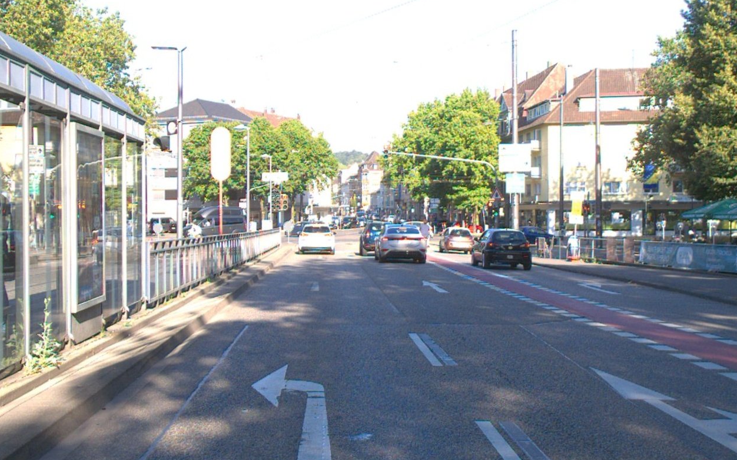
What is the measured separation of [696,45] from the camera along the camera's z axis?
55.7m

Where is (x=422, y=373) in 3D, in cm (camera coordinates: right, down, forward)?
(57, 143, 1000)

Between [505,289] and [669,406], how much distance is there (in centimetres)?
1550

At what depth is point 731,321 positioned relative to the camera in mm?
16215

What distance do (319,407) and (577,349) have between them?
5.07 metres

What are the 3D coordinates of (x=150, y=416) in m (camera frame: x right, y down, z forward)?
(-1.74, 1.42, 7.56)

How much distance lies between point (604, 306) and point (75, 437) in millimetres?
13985

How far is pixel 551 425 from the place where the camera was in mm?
7448

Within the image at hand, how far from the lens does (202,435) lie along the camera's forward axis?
6.84m

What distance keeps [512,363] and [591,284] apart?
15.9m

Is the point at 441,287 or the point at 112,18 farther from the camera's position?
the point at 112,18

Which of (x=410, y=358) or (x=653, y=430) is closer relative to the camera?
(x=653, y=430)

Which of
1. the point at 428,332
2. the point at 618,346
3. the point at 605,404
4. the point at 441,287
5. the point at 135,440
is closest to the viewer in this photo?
the point at 135,440

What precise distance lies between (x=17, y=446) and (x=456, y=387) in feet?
14.4

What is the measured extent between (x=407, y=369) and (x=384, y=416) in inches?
100

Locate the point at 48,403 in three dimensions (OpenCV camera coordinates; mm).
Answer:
(-2439, 1258, 7198)

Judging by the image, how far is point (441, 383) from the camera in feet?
30.7

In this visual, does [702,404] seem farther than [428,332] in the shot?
No

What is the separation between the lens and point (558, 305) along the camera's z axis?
18.9 m

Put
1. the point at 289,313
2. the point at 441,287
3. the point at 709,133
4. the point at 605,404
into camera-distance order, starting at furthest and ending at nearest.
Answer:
the point at 709,133, the point at 441,287, the point at 289,313, the point at 605,404

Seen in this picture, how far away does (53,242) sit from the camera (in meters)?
8.98

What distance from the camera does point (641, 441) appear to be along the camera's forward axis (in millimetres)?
6944

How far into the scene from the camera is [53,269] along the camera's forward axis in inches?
358
